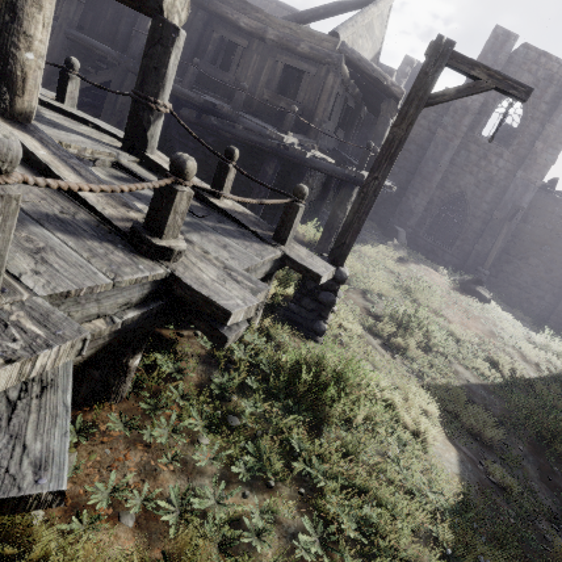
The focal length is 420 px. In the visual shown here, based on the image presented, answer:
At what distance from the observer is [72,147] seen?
4761 mm

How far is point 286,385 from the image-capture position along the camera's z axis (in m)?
5.07

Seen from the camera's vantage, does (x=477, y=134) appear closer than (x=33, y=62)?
No

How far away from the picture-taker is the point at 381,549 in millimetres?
3454

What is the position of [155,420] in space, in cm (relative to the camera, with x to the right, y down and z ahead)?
(-104, 117, 376)

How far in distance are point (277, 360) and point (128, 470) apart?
2.42 meters

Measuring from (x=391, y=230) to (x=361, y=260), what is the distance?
5863 mm

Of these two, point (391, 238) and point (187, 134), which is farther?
point (391, 238)

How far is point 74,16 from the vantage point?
1199 centimetres

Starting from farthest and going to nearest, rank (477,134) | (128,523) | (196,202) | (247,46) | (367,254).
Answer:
(477,134) > (367,254) > (247,46) > (196,202) > (128,523)

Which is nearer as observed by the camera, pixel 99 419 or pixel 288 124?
pixel 99 419

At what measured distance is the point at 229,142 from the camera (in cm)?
1357

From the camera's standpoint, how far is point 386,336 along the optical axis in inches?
378

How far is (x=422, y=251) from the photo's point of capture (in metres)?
22.9

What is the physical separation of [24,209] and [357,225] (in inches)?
173

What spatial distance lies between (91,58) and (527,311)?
23223 millimetres

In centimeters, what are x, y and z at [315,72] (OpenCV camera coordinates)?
(109, -633, 1229)

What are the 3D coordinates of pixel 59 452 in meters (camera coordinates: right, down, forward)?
(-0.94, 0.73, 1.97)

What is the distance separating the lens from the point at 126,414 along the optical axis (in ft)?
12.5

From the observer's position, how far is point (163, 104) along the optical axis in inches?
219

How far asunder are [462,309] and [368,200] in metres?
9.35

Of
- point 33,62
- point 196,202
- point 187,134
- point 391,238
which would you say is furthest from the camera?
point 391,238

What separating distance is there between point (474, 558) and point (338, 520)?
1.40 meters
